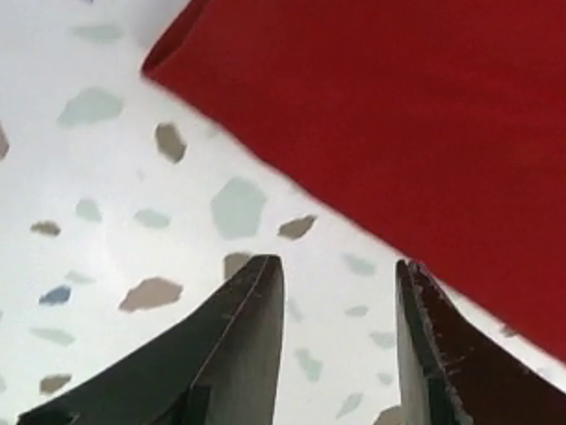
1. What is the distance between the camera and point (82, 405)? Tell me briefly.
Roughly 8.0 cm.
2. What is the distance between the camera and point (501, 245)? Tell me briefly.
Roughly 26.0 cm.
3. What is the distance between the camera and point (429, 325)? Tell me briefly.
Roughly 10.4 cm.
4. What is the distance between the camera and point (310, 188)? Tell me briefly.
Roughly 24.3 cm.
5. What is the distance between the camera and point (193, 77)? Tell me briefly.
Roughly 22.0 cm.
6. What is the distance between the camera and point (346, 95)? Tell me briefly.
Roughly 22.5 cm.
